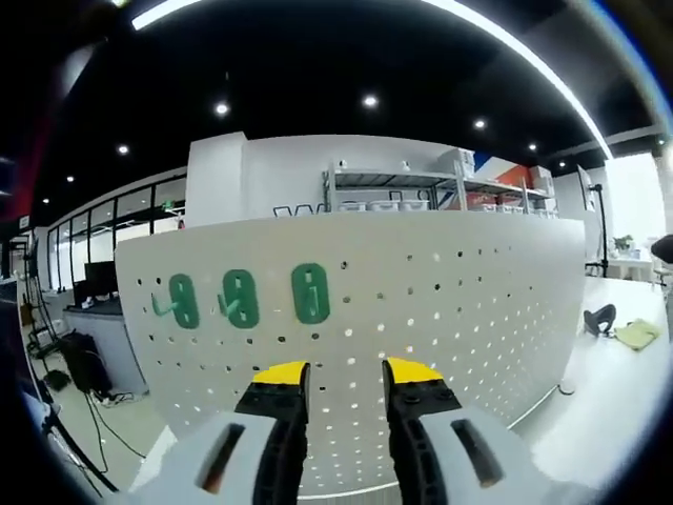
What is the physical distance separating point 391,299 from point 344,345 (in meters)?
0.051

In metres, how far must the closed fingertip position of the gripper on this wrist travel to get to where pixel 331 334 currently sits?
0.038

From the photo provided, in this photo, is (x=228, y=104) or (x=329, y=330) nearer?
(x=329, y=330)

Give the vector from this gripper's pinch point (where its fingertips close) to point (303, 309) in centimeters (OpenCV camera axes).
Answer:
(-2.6, -1.2, 3.2)

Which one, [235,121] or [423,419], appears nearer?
[423,419]

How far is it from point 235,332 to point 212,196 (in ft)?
8.098

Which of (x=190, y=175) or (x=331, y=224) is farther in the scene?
(x=190, y=175)

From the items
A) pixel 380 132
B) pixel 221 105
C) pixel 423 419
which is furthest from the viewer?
pixel 380 132

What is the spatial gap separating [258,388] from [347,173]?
2116mm

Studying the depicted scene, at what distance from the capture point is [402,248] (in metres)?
0.166

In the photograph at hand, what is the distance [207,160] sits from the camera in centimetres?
205.3

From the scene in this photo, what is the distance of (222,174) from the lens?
2.095 m

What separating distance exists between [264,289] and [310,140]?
9.307 feet

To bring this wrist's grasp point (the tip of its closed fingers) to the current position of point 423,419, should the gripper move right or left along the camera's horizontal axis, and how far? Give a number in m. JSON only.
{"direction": "right", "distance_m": 0.027}

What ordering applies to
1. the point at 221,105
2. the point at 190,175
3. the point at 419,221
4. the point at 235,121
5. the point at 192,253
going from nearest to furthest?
the point at 192,253 < the point at 419,221 < the point at 221,105 < the point at 190,175 < the point at 235,121

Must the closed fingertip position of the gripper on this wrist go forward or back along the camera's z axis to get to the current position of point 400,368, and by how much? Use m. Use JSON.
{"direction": "back", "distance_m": 0.036}

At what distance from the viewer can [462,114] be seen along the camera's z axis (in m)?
2.341

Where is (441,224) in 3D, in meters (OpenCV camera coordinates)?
(0.082, -0.027, 0.171)

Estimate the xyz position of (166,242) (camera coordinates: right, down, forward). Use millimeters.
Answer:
(-140, -12, 136)

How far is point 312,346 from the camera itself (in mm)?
159

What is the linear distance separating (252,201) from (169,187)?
1.733 meters

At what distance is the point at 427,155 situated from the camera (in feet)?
9.167

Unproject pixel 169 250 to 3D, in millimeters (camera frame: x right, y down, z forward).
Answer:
(-136, -5, 137)

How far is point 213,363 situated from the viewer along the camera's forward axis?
147mm

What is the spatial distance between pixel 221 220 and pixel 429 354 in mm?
2431

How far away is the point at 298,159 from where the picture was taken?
2510 mm

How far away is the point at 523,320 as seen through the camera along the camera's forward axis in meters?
0.200
